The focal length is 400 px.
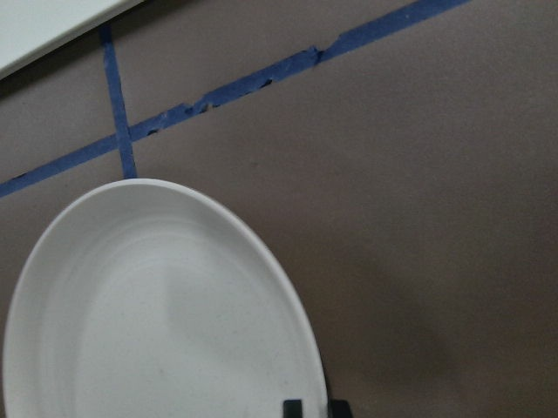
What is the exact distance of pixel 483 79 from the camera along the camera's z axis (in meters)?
0.167

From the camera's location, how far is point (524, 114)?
0.527 feet

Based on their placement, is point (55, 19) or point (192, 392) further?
point (55, 19)

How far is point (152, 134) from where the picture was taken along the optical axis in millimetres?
233

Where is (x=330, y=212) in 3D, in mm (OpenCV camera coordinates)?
(23, 2, 190)

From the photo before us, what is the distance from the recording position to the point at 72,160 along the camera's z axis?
0.257 metres

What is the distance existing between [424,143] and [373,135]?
2.2cm

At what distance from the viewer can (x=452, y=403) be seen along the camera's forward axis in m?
0.165

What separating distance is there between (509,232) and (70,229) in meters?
0.221

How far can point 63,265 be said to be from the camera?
238 millimetres

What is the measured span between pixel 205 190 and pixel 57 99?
0.132 m

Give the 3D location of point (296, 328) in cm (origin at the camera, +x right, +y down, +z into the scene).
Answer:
(0.8, 5.5, 18.4)

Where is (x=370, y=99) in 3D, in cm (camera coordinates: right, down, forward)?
(4.2, -5.0, 18.5)

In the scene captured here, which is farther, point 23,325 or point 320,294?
point 23,325

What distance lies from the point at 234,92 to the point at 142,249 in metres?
0.101

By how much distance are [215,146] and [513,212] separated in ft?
0.470

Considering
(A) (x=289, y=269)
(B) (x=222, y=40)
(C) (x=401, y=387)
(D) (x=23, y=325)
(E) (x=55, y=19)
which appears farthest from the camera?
(E) (x=55, y=19)

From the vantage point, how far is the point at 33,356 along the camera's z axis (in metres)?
0.243

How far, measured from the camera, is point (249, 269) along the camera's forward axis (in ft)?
0.650

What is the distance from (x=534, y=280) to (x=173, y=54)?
211 mm

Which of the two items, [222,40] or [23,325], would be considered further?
[23,325]

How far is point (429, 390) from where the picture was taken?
6.65 inches

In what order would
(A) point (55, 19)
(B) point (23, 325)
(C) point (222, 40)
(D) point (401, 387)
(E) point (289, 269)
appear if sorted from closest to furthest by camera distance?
(D) point (401, 387), (E) point (289, 269), (C) point (222, 40), (B) point (23, 325), (A) point (55, 19)
